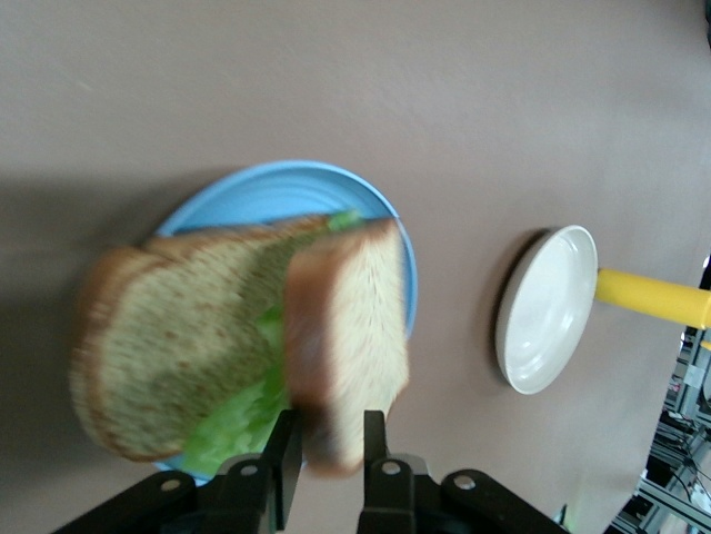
From where the picture was taken, the brown bread slice at (179, 346) is about nineteen centimetres away.
Pixel (316, 327) has a depth from the camera of sixteen centimetres.
Of pixel (80, 261) and pixel (289, 94), the one in front from the camera's view is pixel (80, 261).
As the crow flies, the brown bread slice at (179, 346) to pixel (289, 94) is fifteen centimetres.
In the comparison between pixel (503, 22) and pixel (219, 485), the closer to the camera is pixel (219, 485).
The range from the camera to pixel (498, 200) is forty-one centimetres.
In this image, the depth of pixel (280, 442) is roughly fourteen centimetres.
